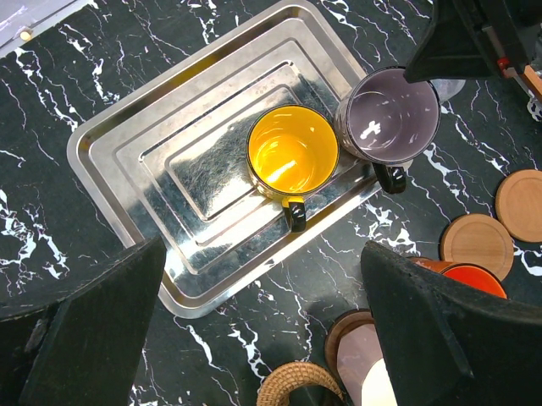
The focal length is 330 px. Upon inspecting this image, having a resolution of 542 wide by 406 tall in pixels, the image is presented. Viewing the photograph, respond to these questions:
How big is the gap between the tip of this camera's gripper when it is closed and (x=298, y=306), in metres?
0.258

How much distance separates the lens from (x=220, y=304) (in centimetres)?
37.1

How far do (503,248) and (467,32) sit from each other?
27.9 cm

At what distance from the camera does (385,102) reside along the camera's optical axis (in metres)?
0.352

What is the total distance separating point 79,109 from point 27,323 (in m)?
0.393

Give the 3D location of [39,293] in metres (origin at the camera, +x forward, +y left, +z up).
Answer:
(0.087, 0.060, -0.023)

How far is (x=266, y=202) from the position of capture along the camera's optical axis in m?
0.392

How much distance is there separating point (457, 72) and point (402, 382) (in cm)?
25.8

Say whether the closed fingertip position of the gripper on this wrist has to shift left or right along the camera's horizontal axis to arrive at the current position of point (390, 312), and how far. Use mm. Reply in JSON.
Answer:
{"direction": "right", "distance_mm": 45}

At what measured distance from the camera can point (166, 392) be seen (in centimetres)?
36.6

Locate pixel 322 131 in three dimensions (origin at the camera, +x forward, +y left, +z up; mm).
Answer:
(330, -57, 73)

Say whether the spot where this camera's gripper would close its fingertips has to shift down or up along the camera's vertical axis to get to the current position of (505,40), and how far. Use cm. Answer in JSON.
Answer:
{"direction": "up", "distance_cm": 12.4}

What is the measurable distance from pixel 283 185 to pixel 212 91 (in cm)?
14.3

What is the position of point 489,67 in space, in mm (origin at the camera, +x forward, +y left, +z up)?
(238, -163, 100)

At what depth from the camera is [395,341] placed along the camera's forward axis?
0.109 m

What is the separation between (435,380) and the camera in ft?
0.272

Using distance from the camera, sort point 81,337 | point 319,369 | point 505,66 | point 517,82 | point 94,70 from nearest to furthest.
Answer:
1. point 81,337
2. point 505,66
3. point 319,369
4. point 94,70
5. point 517,82

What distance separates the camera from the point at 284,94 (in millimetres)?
405

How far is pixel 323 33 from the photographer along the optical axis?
0.409 meters

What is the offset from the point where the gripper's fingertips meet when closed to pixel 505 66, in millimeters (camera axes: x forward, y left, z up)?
(77, -168, 115)

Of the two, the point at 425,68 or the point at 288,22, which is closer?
the point at 425,68

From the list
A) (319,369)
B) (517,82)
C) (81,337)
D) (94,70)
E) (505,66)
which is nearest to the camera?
(81,337)

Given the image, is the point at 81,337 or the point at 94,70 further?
the point at 94,70

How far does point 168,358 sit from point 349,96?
33.8cm

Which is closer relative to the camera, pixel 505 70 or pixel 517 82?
pixel 505 70

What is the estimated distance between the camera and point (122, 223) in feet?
1.228

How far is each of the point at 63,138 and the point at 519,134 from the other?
56.2 centimetres
